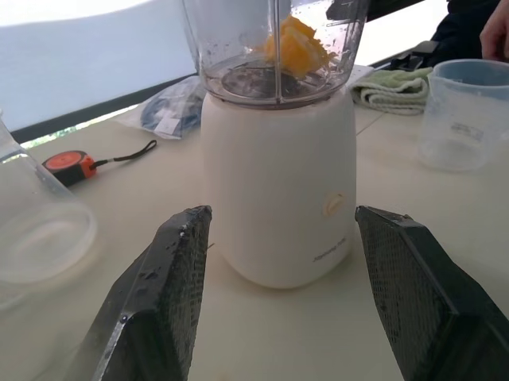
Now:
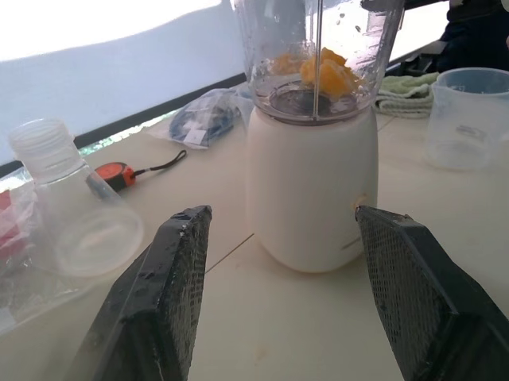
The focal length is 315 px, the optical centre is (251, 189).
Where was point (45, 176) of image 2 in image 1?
out of view
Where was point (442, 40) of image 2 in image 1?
[434, 40]
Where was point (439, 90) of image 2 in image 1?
[435, 81]
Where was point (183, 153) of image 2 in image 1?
[153, 143]
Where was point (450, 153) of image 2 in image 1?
[444, 153]
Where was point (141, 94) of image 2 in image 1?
[114, 79]
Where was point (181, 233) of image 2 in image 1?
on the gripper
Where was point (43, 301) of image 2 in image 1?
out of view
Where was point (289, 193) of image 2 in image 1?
[260, 191]
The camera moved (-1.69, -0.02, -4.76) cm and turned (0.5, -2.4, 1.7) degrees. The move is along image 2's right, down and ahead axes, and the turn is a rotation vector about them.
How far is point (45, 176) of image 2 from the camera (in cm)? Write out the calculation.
Match in image 1: out of view, so can't triangulate
Estimated depth ≈ 31.1 cm
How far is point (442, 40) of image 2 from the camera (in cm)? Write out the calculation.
Match in image 1: (434, 40)
Lens distortion: too large to triangulate
Estimated depth ≈ 106.2 cm
